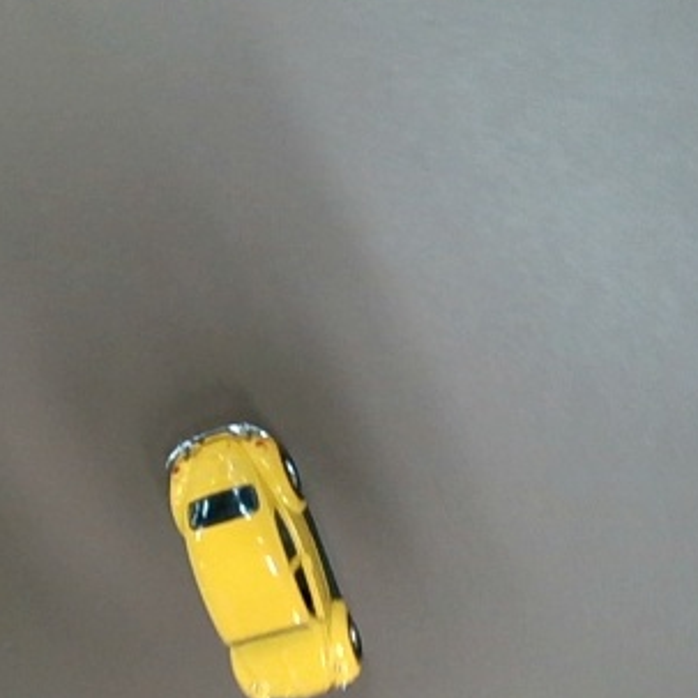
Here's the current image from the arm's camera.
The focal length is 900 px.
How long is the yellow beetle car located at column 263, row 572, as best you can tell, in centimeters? 10.6 cm.
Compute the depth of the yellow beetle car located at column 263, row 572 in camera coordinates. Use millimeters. 306 mm.
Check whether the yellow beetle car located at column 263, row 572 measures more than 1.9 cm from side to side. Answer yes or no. Yes.
